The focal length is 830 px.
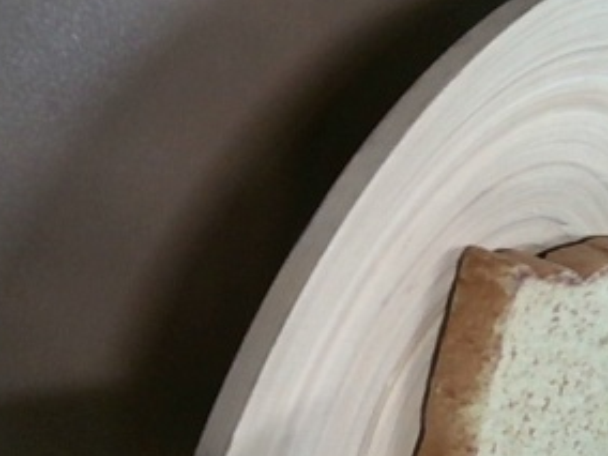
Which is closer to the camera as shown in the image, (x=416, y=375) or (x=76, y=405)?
(x=76, y=405)

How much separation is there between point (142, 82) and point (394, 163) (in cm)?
5.1

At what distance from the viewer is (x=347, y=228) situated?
15.3 cm

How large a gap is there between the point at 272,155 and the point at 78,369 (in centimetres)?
6.5

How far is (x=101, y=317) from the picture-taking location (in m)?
0.169

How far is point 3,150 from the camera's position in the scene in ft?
0.478

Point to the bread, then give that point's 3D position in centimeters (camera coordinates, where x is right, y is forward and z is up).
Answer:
[566, 399], at (8.6, 26.8, -5.6)

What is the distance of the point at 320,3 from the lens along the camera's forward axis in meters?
0.193

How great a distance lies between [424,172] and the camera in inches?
7.15

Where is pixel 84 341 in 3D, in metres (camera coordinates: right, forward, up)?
(-0.044, 0.168, -0.023)

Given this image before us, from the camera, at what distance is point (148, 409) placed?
18.5cm

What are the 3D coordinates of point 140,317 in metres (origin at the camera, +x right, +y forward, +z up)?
(-0.035, 0.176, -0.019)

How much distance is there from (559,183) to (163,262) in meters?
0.135

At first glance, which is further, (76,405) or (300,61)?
(300,61)

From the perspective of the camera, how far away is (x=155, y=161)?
169 millimetres

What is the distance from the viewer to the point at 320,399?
192 millimetres

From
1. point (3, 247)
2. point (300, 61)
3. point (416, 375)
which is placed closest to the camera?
point (3, 247)

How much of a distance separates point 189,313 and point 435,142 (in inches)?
2.60

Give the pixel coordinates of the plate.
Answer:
[589,155]
